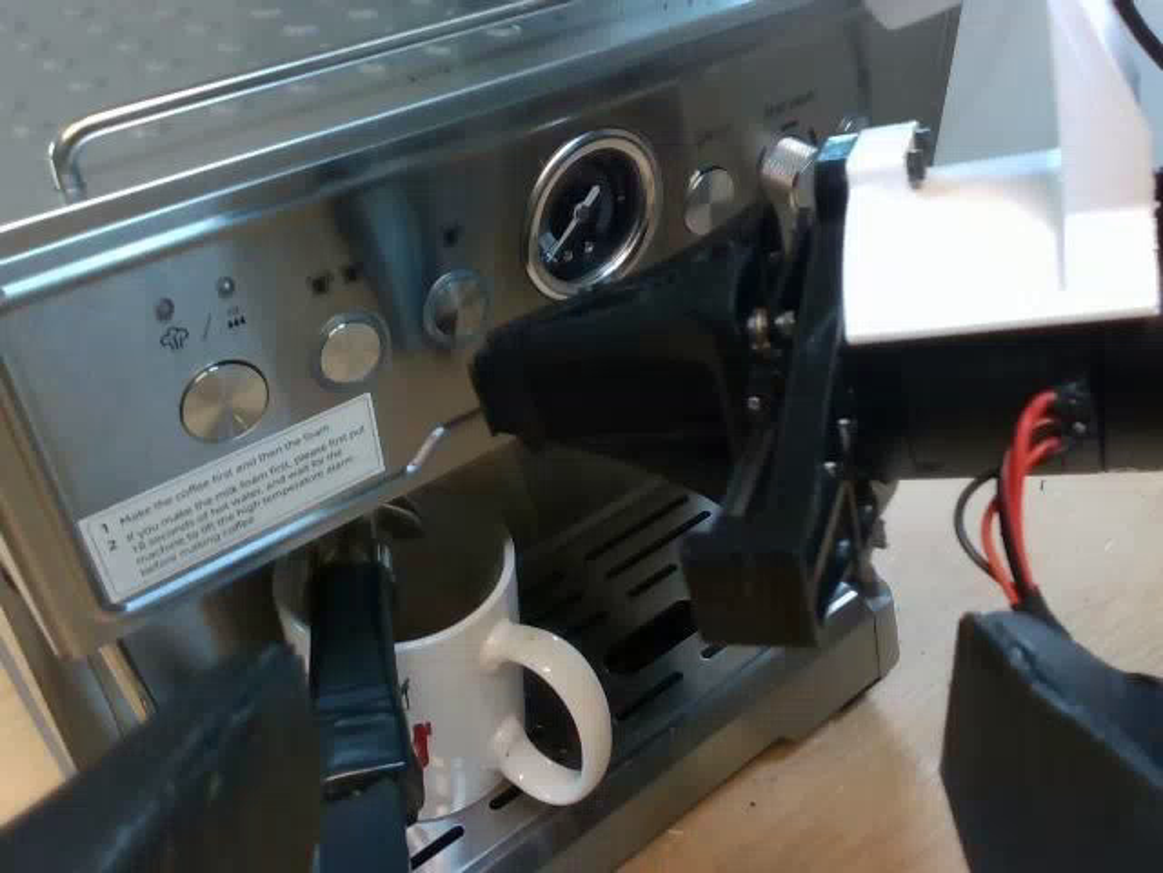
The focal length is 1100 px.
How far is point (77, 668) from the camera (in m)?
0.373
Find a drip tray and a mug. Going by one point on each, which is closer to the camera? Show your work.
Drip tray: pixel (696, 708), depth ≈ 44.3 cm
Mug: pixel (462, 641), depth ≈ 35.3 cm
Comparison: 35.3 < 44.3
Closer: mug
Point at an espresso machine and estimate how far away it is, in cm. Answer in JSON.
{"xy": [264, 262], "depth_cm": 22.4}
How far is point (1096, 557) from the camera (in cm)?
59.0
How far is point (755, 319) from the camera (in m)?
0.214
